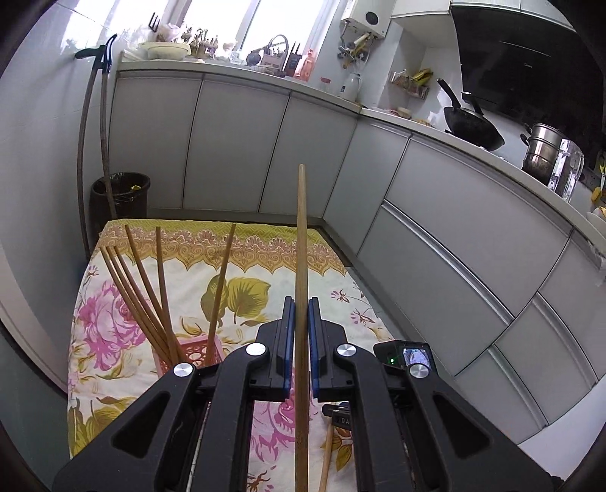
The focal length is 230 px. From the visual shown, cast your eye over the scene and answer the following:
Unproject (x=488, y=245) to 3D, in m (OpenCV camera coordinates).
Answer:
(0.570, -0.008, 0.555)

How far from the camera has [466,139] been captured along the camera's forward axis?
2.511 feet

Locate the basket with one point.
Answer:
[194,352]

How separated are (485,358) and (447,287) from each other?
0.962ft

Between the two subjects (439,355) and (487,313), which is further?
(439,355)

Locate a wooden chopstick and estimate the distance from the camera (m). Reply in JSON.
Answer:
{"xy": [301, 242], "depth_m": 0.150}

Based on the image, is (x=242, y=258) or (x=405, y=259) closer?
(x=242, y=258)

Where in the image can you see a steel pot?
(541, 155)

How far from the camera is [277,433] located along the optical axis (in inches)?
9.06

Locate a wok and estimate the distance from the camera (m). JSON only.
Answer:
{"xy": [473, 128], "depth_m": 0.687}

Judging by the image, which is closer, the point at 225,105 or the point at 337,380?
the point at 337,380

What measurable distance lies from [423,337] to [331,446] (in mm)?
682

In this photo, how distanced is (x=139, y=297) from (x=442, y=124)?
1649 mm

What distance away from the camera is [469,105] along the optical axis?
3.051 ft

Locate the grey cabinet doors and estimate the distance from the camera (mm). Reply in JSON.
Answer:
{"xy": [235, 144], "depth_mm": 938}

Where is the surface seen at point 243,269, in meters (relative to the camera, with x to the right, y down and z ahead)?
(-0.125, 0.045, 0.476)

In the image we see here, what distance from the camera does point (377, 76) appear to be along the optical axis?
123.5cm

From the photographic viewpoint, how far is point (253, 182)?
1.10 m

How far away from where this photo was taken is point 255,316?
1.275 ft

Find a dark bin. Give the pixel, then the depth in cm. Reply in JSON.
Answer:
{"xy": [121, 196], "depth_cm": 58.9}

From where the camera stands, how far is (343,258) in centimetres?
124.6

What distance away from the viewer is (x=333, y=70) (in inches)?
51.16

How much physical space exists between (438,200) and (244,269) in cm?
68.7
